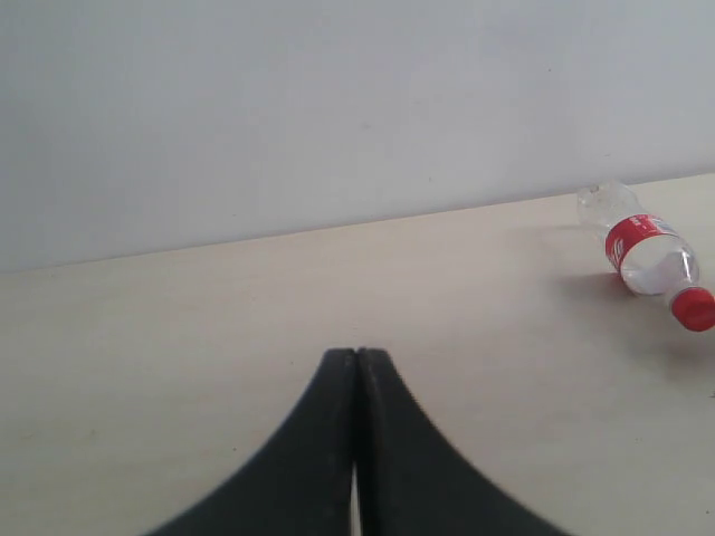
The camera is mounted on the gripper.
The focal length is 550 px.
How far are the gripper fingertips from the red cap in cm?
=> 37.0 cm
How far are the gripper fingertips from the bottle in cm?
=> 43.9 cm
